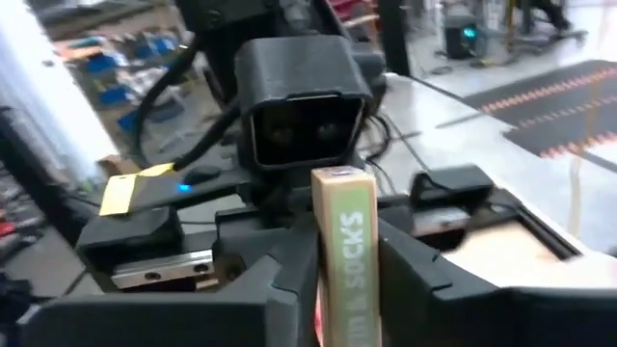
How far is point x=61, y=64 from where the picture was taken?
[A] 6.5m [B] 3.4m
B
Compared with point x=582, y=248, is point x=309, y=222 farther from the camera?
[A] Yes [B] No
B
What is the true 3D distance from point x=415, y=61 to point x=309, y=222?
[A] 5.2m [B] 2.5m [C] 3.6m [D] 1.8m
A
How far does point x=479, y=134 lie from the point of view of this shot?
[A] 2.6m [B] 1.4m
A
Which is the more faraway one, point x=285, y=257 or point x=415, y=61?
[A] point x=285, y=257 [B] point x=415, y=61
B
